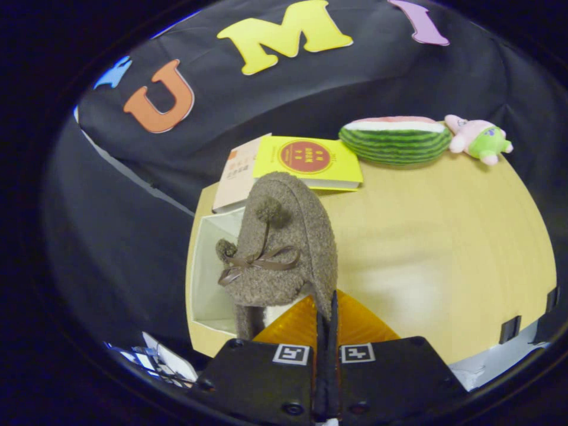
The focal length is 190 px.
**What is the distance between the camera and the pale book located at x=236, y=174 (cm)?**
52.0 cm

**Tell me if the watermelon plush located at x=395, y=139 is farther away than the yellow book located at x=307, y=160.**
No

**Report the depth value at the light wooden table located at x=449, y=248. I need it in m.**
0.273 m

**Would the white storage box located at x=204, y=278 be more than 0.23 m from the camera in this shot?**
Yes

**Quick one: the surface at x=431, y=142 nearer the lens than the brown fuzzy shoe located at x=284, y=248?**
No

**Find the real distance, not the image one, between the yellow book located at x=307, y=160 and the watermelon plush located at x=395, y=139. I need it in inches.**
8.6 in

